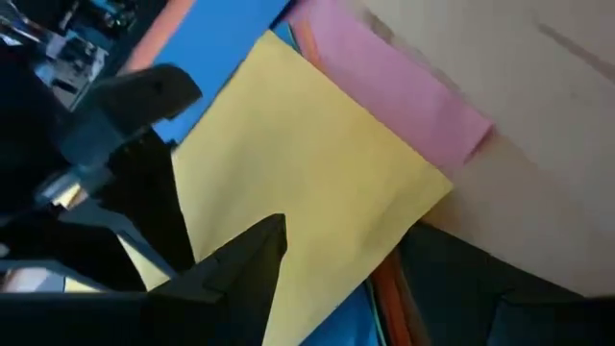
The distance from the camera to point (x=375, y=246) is 11.9 centimeters.
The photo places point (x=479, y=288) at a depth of 6.1 centimeters.
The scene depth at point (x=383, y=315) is 11.4 centimeters.
